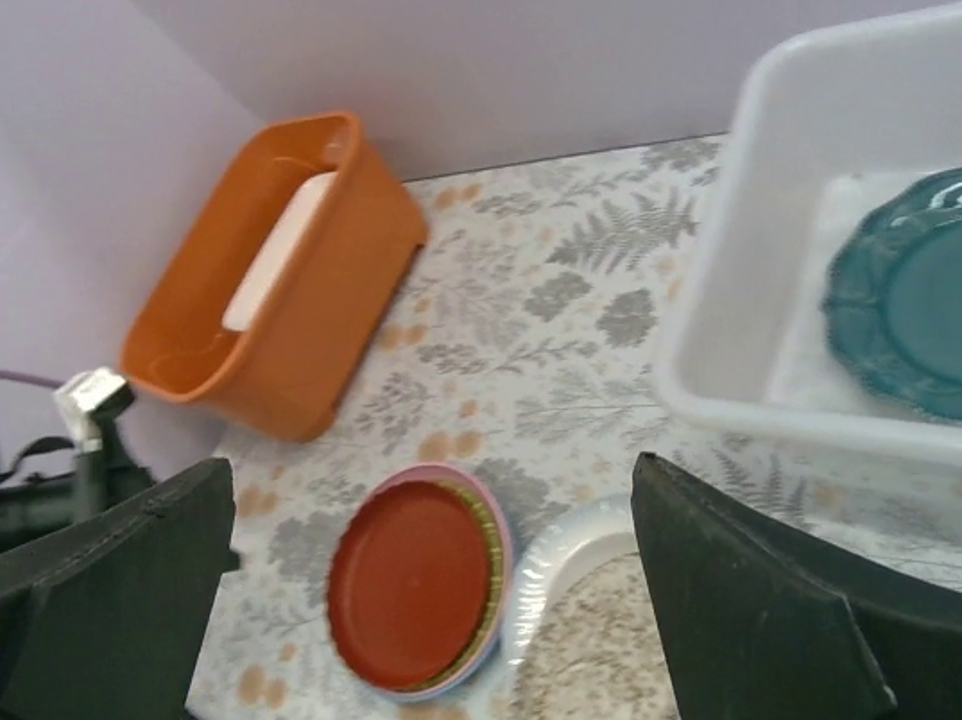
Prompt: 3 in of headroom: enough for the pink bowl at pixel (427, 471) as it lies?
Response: yes

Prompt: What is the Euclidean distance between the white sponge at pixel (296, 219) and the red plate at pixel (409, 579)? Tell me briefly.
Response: They're about 19.9 in apart.

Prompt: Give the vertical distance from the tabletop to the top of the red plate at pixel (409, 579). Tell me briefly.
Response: It reaches 1.7 in.

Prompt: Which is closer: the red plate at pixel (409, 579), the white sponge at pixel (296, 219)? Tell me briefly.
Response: The red plate.

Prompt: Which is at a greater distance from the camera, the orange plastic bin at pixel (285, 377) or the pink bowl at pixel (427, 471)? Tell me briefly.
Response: That's the orange plastic bin.

